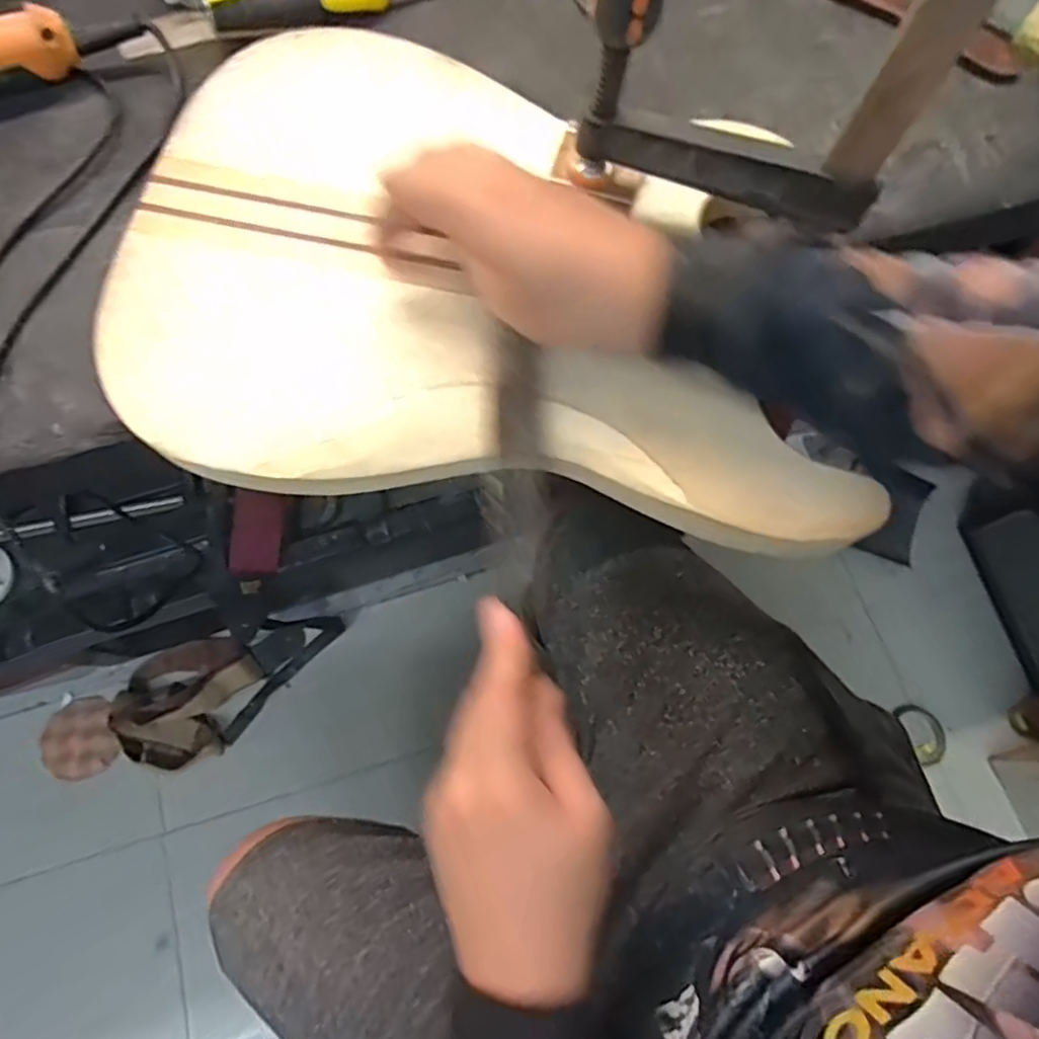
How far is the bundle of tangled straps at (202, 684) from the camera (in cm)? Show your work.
Edges: (109, 720), (346, 627)
Physical size ≈ 40.6 cm
Apparent size = √((346 - 109)² + (720 - 627)²) = 255 px
Focal length ≈ 650 px
Depth = focal length · physical size / apparent size = 650 · 40.6 / 255 = 103.5 cm
